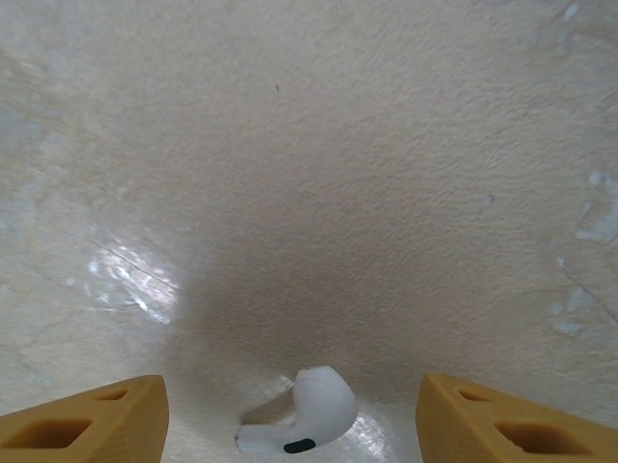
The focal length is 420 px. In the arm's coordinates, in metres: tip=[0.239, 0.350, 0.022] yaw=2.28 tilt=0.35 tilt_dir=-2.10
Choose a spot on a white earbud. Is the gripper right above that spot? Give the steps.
White earbud: at (311, 408)
Where the gripper would land: (295, 385)
Gap right in the picture: about 0.004 m
Gap up in the picture: about -0.003 m
Picture right, in the arm's axes = (cos(yaw), sin(yaw)) = (cos(2.28), sin(2.28)) = (-0.651, 0.759)
Picture up, in the arm's axes = (-sin(yaw), cos(yaw)) = (-0.759, -0.651)
Move = gap right * picture right + gap up * picture up = 0.004 * (-0.651, 0.759) + (-0.003) * (-0.759, -0.651) = (0.000, 0.005) m
Target = tip + move = (0.239, 0.350) + (0.000, 0.005) = (0.239, 0.355) m
Length of the move = sqrt(0.000^2 + 0.005^2) = 0.005 m
Lined up (within 0.02 m)? 0.005 < 0.02, so yes
